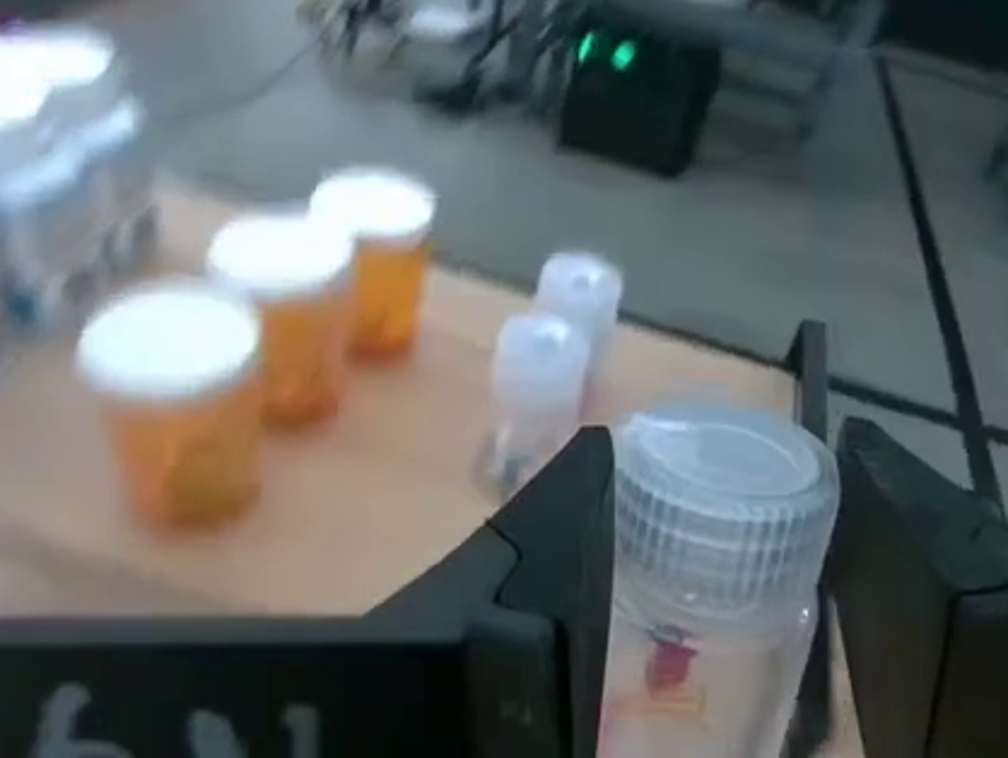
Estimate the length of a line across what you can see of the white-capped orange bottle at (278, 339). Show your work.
True size: about 7.7 cm
Endpoints: (278, 216), (278, 428)
Size in the image = 428 - 216 = 212 px
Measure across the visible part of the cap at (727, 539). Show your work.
True size: about 2.9 cm
Endpoints: (727, 406), (727, 621)
Size in the image = 621 - 406 = 215 px
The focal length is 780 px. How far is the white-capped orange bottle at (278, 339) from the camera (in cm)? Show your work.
Distance from the camera = focal length * true size / size in the image = 780 * 7.7 / 212 = 28.3 cm
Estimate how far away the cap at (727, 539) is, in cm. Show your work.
Distance from the camera = focal length * true size / size in the image = 780 * 2.9 / 215 = 10.5 cm
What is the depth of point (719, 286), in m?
2.039
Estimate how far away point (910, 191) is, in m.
2.808
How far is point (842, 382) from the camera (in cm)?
185.4
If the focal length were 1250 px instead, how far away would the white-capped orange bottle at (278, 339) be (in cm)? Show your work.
Distance from the camera = focal length * true size / size in the image = 1250 * 7.7 / 212 = 45.4 cm
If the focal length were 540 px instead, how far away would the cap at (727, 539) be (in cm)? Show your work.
Distance from the camera = focal length * true size / size in the image = 540 * 2.9 / 215 = 7.3 cm
